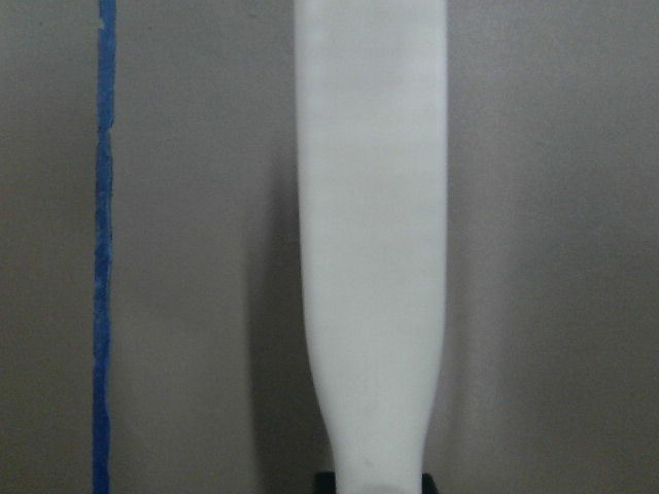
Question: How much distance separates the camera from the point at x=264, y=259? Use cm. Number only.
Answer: 25.7

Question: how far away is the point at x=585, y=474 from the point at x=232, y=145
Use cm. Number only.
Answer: 25.6

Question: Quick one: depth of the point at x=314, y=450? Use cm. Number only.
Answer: 25.5

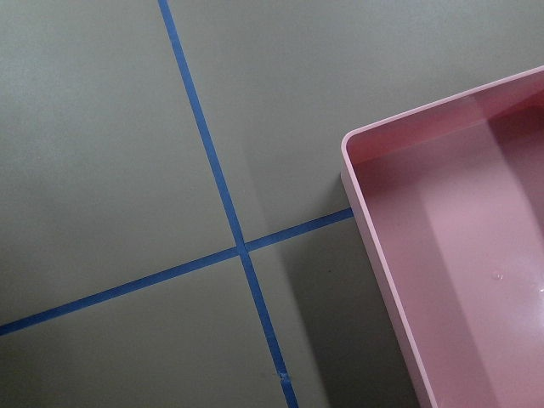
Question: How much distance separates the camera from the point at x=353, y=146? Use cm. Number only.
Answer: 34.3

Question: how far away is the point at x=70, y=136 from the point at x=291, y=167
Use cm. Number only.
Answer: 24.9

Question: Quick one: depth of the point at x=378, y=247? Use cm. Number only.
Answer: 30.8

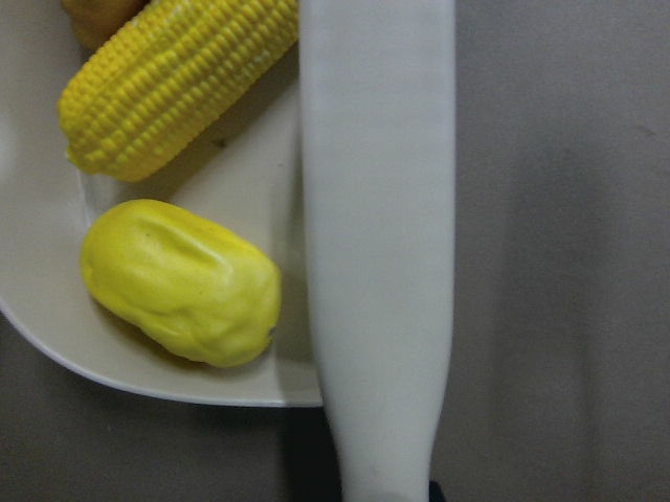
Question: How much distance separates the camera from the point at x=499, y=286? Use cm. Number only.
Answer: 22.7

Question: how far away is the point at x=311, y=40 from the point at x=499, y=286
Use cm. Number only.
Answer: 15.1

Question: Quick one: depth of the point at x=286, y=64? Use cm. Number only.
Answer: 24.0

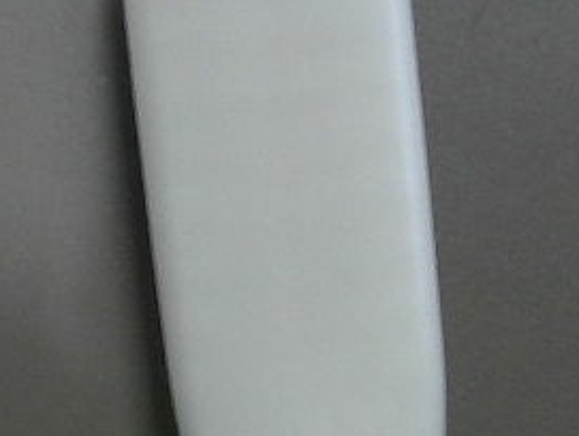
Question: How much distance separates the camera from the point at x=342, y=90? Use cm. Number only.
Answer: 14.2

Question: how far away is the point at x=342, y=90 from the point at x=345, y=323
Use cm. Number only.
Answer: 3.4

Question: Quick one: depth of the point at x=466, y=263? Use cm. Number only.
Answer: 19.2

